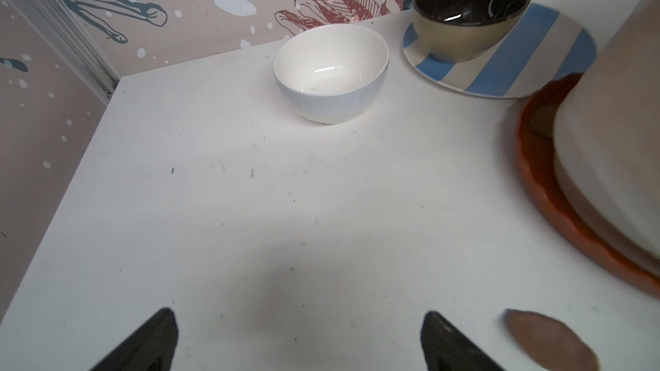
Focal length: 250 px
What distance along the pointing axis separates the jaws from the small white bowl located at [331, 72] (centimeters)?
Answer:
27cm
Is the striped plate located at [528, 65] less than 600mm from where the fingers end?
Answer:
yes
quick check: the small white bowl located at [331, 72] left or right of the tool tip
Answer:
right
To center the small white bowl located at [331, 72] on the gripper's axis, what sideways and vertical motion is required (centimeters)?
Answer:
right 4cm and up 6cm
